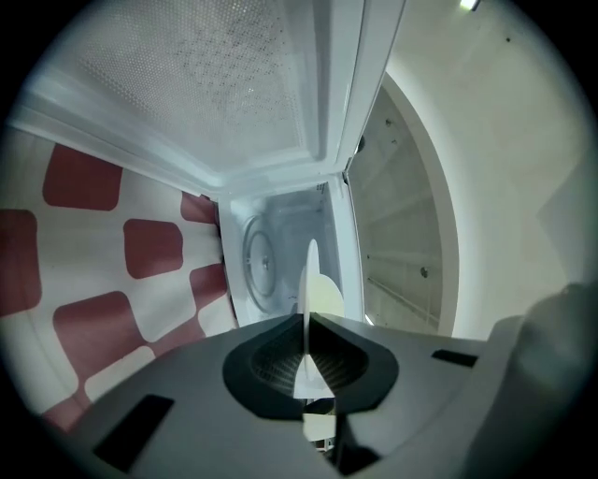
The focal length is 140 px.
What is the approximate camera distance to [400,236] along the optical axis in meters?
3.425

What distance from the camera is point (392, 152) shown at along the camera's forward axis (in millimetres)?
2836

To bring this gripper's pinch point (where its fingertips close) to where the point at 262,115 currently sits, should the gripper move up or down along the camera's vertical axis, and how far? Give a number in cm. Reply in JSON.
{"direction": "up", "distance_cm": 16.8}

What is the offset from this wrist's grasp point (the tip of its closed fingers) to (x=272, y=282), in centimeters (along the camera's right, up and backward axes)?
(-9.1, -6.4, -29.3)

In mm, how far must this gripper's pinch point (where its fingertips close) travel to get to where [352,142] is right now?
175

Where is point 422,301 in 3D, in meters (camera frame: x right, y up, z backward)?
(2.873, -1.399, -2.551)

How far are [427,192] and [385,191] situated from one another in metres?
1.629

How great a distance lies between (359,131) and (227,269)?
28.8 centimetres

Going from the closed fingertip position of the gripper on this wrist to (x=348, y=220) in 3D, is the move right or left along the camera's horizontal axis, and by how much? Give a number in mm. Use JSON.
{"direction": "right", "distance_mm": 70}

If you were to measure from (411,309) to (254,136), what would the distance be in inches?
178.80

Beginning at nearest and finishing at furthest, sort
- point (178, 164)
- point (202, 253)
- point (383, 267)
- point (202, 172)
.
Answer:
point (178, 164) → point (202, 172) → point (202, 253) → point (383, 267)

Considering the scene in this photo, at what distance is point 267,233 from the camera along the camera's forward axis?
16.56 inches

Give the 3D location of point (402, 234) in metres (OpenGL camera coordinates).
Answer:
(2.748, 0.212, -3.327)

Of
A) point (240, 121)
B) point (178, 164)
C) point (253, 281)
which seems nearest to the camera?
point (240, 121)

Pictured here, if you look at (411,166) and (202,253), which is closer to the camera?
(202,253)

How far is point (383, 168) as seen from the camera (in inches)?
137.16

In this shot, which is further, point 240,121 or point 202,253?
point 202,253

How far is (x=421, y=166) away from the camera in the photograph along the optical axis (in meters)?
2.096

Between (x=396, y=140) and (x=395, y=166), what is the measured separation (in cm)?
63.5

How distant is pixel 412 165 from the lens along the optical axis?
7.688ft

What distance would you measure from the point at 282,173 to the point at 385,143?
441.9cm

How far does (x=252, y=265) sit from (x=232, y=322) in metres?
0.132

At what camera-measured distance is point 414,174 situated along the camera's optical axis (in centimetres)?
239.0

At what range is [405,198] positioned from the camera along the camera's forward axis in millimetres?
2919

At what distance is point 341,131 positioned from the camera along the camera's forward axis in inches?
4.60

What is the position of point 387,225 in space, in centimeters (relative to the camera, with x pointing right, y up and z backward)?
(273.4, 51.2, -402.0)

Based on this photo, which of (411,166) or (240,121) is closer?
(240,121)
